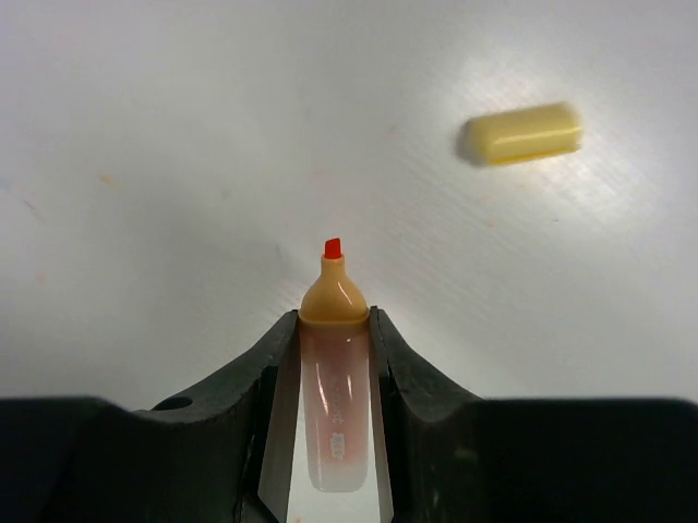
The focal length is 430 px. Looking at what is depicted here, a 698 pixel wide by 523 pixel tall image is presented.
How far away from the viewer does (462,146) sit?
0.21 m

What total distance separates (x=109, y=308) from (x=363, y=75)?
0.588 ft

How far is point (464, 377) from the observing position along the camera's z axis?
236mm

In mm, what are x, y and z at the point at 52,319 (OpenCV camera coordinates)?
(-162, 30, 232)

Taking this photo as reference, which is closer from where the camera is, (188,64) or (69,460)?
(69,460)

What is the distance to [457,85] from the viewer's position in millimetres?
204

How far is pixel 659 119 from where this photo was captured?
0.676 feet

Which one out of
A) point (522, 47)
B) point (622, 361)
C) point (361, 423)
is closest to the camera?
point (361, 423)

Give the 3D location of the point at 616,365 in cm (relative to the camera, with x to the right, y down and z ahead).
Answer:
(14.5, 5.5, 23.3)

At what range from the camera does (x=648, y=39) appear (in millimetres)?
199

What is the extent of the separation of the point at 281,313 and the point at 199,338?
0.158 ft

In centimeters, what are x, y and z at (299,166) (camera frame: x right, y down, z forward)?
(-2.6, -4.9, 21.3)

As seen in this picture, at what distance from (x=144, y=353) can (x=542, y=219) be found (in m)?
0.22

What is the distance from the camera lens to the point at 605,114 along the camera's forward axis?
0.676 ft

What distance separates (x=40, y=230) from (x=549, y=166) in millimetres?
261

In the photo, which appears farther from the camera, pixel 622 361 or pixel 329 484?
pixel 622 361

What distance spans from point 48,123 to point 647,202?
30.1 centimetres

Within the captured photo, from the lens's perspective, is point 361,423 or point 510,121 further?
point 510,121

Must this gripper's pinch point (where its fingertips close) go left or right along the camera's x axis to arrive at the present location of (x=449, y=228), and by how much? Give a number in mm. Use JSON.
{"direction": "right", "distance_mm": 55}

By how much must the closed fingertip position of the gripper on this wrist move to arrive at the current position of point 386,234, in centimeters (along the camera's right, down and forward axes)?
(2.3, -3.4, 7.1)

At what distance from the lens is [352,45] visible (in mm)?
201

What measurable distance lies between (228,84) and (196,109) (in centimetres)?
2.0

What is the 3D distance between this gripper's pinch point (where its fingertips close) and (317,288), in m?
0.01

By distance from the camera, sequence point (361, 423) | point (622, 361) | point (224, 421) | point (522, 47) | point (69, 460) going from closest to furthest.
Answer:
point (69, 460) → point (224, 421) → point (361, 423) → point (522, 47) → point (622, 361)

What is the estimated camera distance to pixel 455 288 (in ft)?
0.74

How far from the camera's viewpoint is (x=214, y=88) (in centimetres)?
20.6

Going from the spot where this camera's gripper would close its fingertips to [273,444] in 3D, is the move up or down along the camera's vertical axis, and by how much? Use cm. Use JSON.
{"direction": "down", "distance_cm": 1.7}
